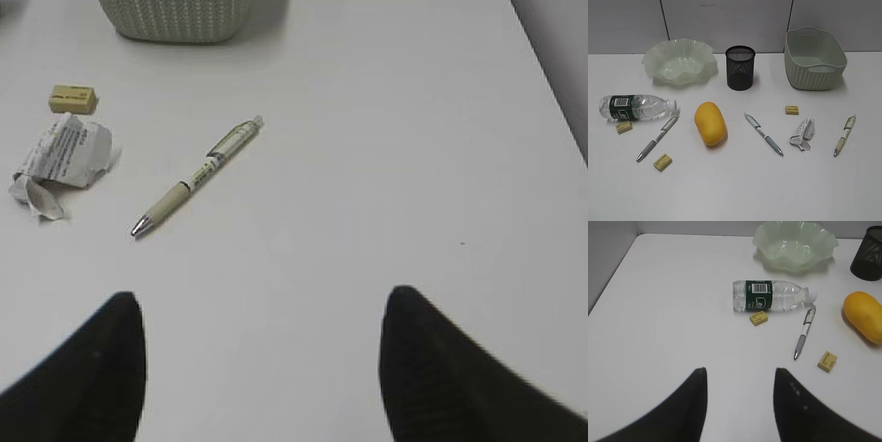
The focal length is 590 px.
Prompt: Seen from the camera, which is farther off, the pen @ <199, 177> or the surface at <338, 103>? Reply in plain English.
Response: Comparing how far the pen @ <199, 177> and the surface at <338, 103> are from the camera, the farther is the surface at <338, 103>.

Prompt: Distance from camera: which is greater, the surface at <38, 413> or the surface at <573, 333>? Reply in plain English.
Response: Of the surface at <38, 413> and the surface at <573, 333>, the more remote from the camera is the surface at <573, 333>.

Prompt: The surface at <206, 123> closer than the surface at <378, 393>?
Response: no

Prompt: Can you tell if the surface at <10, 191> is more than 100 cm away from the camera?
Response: no

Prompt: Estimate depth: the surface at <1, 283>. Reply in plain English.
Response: The picture puts the surface at <1, 283> at a depth of 37.6 cm.

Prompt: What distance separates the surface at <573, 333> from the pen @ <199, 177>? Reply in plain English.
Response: Straight-line distance, the surface at <573, 333> to the pen @ <199, 177>: 26.7 cm.

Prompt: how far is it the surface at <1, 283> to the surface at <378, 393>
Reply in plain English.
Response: A straight line from the surface at <1, 283> to the surface at <378, 393> would be 24.5 cm long.

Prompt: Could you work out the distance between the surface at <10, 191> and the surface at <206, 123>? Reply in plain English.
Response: The direct distance between the surface at <10, 191> and the surface at <206, 123> works out to 15.4 cm.

